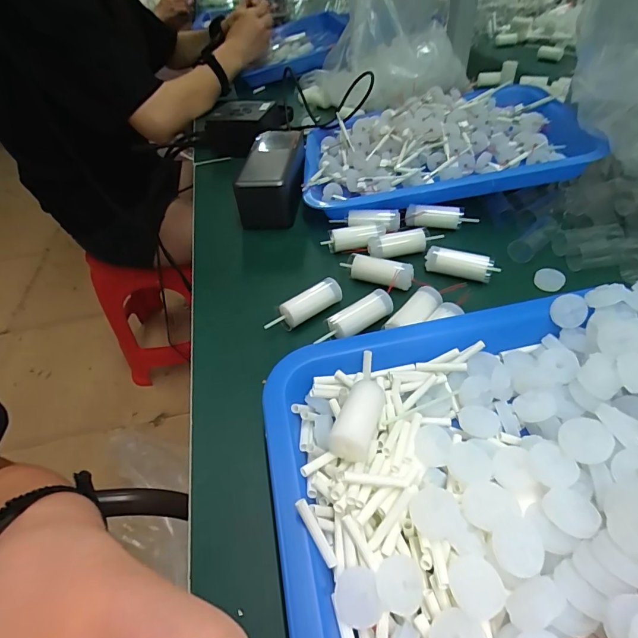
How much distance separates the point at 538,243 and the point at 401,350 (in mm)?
185

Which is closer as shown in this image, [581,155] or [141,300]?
[581,155]

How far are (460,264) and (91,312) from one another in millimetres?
1450

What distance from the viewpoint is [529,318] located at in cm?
25.5

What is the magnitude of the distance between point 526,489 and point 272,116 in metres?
0.551

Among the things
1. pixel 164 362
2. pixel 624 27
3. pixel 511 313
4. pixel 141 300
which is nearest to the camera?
pixel 511 313

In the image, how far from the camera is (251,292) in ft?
1.184

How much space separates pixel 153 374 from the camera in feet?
3.957

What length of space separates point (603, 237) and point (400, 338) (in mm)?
225

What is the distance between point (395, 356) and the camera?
25.0 cm

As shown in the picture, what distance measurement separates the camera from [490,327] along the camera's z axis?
10.04 inches

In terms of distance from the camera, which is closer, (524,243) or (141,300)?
(524,243)

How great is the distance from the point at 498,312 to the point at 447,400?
71mm

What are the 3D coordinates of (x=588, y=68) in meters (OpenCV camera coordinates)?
(0.252, -0.234, 0.370)

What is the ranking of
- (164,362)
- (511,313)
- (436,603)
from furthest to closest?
(164,362) > (511,313) > (436,603)

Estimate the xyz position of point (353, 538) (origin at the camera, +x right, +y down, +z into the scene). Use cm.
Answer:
(1.5, 9.6, 17.3)

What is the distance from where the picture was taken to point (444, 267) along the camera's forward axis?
330 mm

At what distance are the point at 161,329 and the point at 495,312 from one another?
1.321 m

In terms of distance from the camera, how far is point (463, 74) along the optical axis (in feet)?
2.011

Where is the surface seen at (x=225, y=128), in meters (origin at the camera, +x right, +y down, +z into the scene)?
(-0.125, -0.256, 0.531)

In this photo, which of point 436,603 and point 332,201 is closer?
point 436,603

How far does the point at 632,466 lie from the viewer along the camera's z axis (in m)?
0.172

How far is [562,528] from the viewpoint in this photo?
0.540 feet
